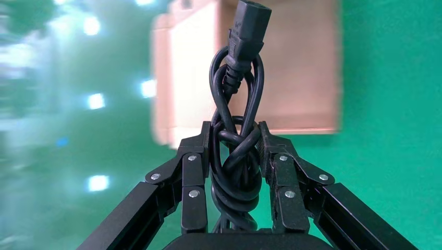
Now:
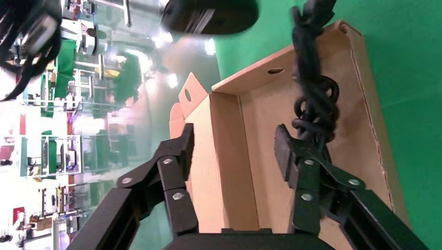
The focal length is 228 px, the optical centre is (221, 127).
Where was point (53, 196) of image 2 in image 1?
out of view
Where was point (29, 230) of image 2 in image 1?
out of view
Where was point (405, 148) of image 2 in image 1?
[344, 45]
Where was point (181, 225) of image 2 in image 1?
on the gripper
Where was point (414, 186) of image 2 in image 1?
[344, 66]
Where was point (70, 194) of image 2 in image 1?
out of view
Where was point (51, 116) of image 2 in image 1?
out of view
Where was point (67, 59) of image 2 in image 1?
out of view
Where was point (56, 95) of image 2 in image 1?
out of view
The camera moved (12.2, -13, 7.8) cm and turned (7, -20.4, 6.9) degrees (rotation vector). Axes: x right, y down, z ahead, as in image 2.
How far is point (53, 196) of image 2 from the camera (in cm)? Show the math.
Match in image 1: out of view, so can't triangulate
Depth ≈ 523.4 cm
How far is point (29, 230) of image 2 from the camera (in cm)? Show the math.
Match in image 1: out of view, so can't triangulate
Depth ≈ 497.7 cm
